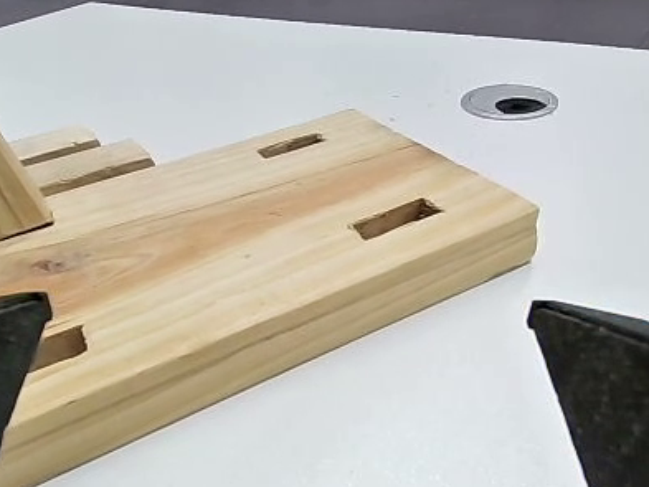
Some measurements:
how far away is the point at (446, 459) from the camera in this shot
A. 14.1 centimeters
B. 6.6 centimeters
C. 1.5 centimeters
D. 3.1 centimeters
A.
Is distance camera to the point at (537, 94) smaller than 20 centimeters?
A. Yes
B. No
B.
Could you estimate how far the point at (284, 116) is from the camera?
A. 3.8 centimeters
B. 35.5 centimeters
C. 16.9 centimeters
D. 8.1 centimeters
B.
